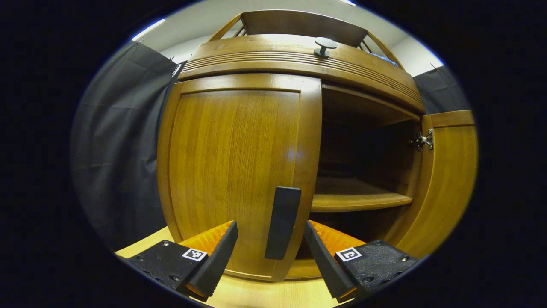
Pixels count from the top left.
Operator: camera to point (235, 188) distance pls
Robot: 0.193 m.
Operator: distance the shelf at (354, 199) and point (166, 127)
Robot: 0.377 m.
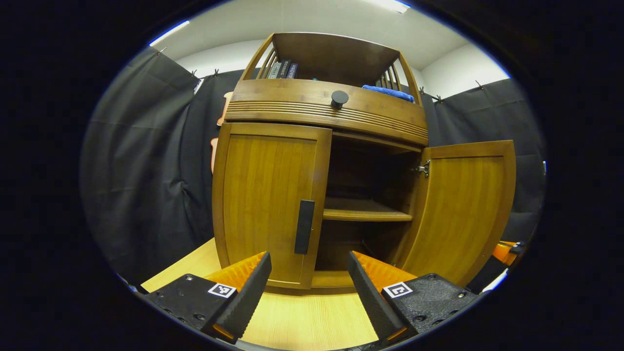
Operator: camera to point (294, 201) distance pls
Robot: 0.352 m.
Operator: distance the shoe cabinet at (312, 146) and point (294, 201)
Robot: 0.147 m.
